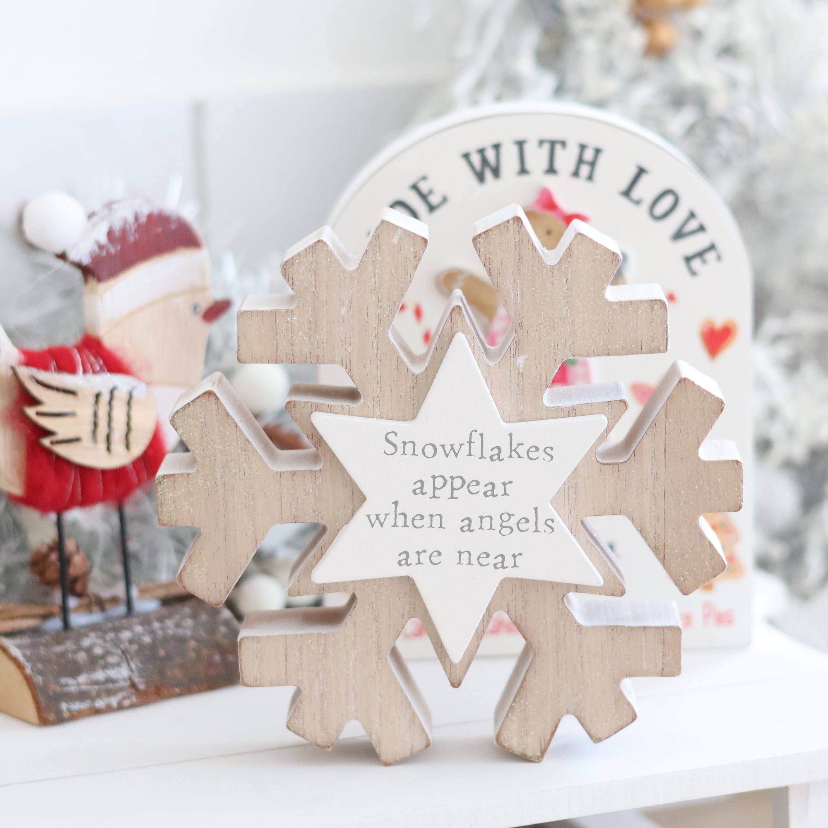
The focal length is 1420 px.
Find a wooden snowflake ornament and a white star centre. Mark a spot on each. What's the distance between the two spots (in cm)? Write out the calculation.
Wooden snowflake ornament: at (456, 488), depth ≈ 37.4 cm
White star centre: at (458, 497), depth ≈ 37.5 cm
Gap in the image plane ≈ 0.2 cm
Depth gap = 37.5 − 37.4 = 0.1 cm
Total distance = √(gap in the image plane² + depth gap²) = √(0.2² + 0.1²) = 0.2 cm
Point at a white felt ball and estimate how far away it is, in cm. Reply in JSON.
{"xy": [54, 222], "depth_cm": 42.3}
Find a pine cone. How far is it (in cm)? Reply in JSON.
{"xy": [52, 566], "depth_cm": 44.8}
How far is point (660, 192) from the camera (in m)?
0.443
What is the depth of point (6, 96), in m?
0.494
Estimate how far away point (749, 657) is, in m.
0.450
